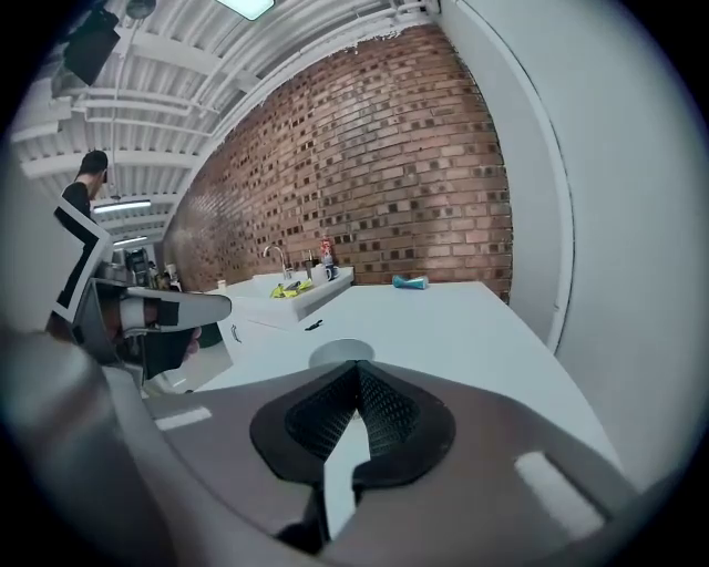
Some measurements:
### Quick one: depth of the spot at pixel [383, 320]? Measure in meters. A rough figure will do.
0.42 meters or so.

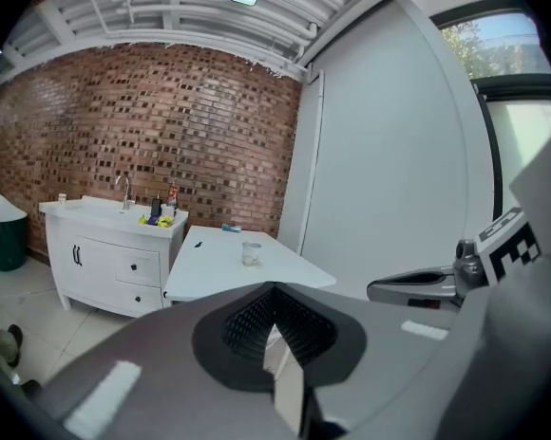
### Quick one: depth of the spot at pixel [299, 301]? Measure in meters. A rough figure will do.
0.08 meters or so.

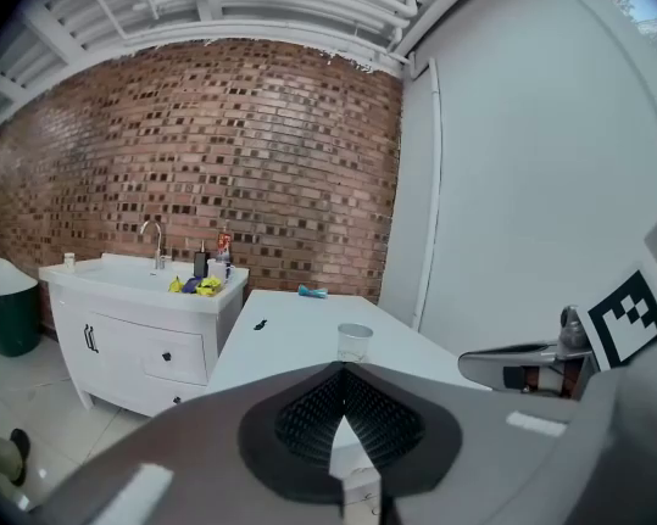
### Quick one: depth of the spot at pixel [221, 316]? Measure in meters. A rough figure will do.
0.59 meters or so.

